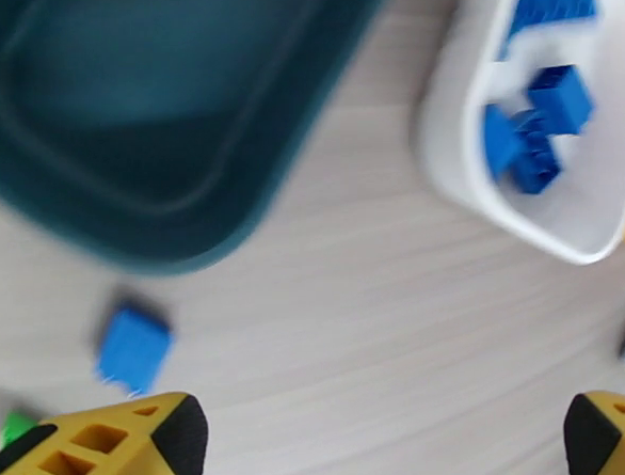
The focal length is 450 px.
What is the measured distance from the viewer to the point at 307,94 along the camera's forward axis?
0.169 m

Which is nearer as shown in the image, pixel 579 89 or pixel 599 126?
pixel 579 89

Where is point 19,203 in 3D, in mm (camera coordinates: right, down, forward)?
(-104, -10, 129)

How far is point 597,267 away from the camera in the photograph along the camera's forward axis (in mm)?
344

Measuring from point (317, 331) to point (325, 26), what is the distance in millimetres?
162

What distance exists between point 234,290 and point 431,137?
0.133 meters

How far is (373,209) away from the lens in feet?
0.827

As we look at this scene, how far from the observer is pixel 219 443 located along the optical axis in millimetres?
239

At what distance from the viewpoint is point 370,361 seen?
0.877 ft

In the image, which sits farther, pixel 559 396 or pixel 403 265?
pixel 559 396

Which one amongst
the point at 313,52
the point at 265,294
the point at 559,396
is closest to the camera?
the point at 313,52

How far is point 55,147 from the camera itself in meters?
0.182

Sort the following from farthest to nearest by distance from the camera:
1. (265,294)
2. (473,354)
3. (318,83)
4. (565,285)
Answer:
1. (565,285)
2. (473,354)
3. (265,294)
4. (318,83)

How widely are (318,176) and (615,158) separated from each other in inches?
8.40

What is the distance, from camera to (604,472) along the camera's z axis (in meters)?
0.066

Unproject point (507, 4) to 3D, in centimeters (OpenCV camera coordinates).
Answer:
(9.5, -11.7, 18.7)

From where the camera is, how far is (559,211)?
29.0cm

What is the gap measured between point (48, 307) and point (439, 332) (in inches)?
9.39

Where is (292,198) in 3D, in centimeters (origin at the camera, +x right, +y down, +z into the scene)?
(-1.0, -2.0, 23.4)

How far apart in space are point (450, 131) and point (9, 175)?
0.657 feet

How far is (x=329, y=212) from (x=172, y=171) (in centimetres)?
8.7

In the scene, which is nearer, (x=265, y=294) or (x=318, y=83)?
(x=318, y=83)

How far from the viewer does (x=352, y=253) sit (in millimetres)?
251
